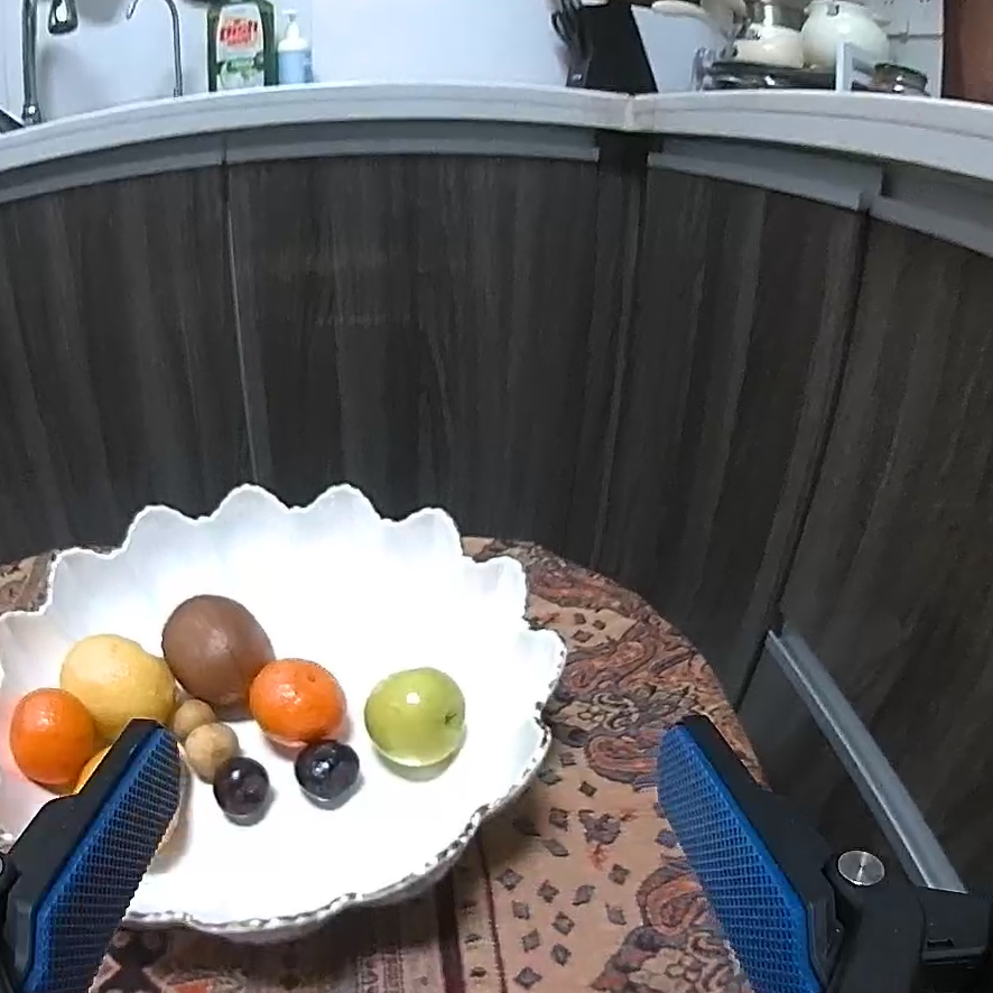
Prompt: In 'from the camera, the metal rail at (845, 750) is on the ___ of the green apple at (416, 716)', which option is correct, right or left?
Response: right

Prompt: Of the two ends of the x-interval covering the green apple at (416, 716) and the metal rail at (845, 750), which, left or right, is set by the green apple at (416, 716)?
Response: left

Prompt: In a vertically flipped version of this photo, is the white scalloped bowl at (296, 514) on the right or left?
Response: left

